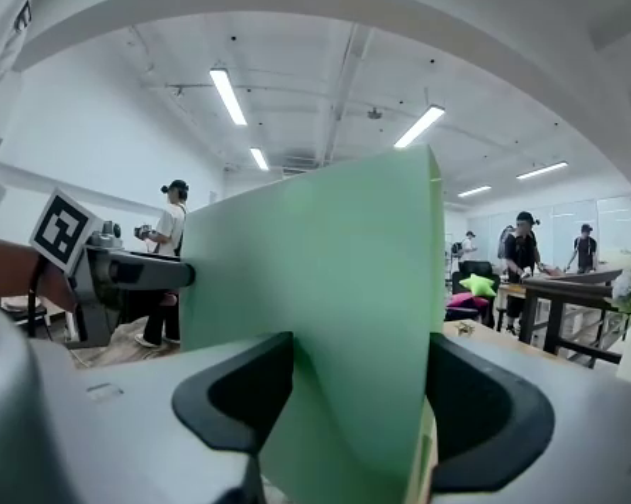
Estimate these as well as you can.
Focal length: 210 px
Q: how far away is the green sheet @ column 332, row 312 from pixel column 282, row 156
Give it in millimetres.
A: about 5805 millimetres
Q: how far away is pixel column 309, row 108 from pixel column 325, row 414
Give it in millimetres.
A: about 4020 millimetres
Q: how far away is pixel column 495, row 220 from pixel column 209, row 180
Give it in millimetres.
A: about 7933 millimetres
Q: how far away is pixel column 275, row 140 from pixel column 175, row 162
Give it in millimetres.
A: about 2133 millimetres
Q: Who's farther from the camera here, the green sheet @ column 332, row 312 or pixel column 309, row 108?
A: pixel column 309, row 108
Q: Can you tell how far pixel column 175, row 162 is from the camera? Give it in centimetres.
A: about 372.2 centimetres
